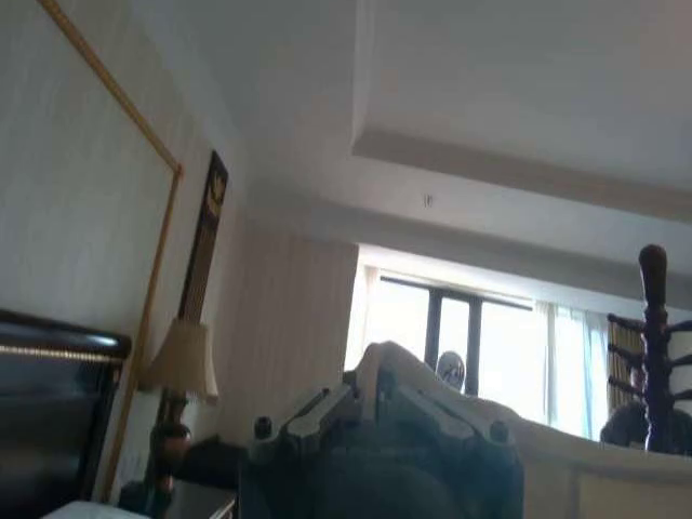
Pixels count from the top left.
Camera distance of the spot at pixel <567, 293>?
Roughly 3899 millimetres from the viewpoint.
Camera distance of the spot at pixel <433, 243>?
Roughly 3683 millimetres from the viewpoint.
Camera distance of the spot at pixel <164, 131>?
Roughly 1960 millimetres from the viewpoint.
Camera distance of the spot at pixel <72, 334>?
Roughly 1386 millimetres from the viewpoint.
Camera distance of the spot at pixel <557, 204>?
Roughly 2902 millimetres from the viewpoint.
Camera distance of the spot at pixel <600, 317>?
Roughly 4740 millimetres from the viewpoint.
